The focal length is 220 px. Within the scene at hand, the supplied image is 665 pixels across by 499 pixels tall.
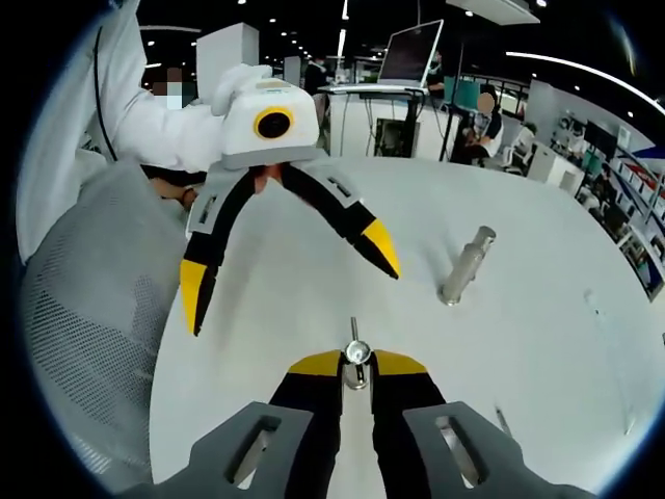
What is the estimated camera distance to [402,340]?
0.17m

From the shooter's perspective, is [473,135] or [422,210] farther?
[473,135]

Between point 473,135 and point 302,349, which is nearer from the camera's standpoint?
point 302,349

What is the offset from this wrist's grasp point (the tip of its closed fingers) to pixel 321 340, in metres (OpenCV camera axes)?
(-0.024, 0.009, 0.047)

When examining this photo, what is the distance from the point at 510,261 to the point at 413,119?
66.9 centimetres

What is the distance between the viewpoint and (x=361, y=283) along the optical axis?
0.713ft

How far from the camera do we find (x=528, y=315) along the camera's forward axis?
0.18 m

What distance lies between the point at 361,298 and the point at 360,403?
0.10m

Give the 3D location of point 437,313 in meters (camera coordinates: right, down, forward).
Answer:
(0.088, 0.056, 0.191)

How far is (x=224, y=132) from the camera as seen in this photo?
0.12 metres

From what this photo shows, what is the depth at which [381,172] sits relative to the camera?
0.42 m

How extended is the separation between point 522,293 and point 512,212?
22.4 cm

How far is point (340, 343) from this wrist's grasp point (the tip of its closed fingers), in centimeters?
4.7

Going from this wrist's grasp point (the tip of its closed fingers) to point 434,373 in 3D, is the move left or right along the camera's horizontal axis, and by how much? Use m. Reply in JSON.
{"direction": "right", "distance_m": 0.068}

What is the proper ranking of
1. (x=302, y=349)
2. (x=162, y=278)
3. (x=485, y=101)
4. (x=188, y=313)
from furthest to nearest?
(x=485, y=101)
(x=162, y=278)
(x=302, y=349)
(x=188, y=313)

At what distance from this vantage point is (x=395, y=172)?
42.2 cm

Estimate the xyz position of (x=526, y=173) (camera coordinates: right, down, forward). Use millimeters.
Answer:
(2671, -1205, 2270)

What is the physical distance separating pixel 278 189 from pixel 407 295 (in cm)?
27.5

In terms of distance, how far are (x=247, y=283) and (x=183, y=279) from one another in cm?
9.8

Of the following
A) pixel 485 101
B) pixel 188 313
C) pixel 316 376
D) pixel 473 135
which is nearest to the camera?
pixel 316 376

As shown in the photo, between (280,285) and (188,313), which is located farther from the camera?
(280,285)

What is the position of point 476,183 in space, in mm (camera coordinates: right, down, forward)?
(297, -162, 419)

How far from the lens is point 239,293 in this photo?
0.663 ft

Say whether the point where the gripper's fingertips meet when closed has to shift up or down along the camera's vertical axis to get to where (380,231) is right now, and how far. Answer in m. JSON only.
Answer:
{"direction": "up", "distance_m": 0.081}

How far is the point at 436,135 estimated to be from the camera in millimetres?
1680

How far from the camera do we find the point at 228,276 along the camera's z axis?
0.22m

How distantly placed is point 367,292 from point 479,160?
2393 mm
